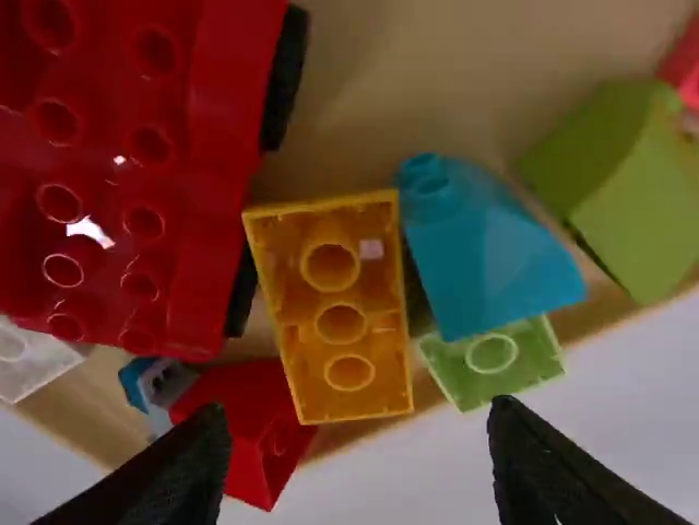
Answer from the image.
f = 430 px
[request] Determine whether the spot at (102,95) or the orange block @ (341,317) is closer to the camera.
[reply] spot at (102,95)
[request] Determine whether the wooden tray @ (415,98) or the spot at (671,474) is closer to the camera.
[reply] wooden tray @ (415,98)
[request] Determine whether the spot at (505,258) or the light green block @ (492,361) is closer to the camera.
[reply] spot at (505,258)
[request] Determine whether the spot at (675,326) or the spot at (597,116) is closer to the camera.
[reply] spot at (597,116)
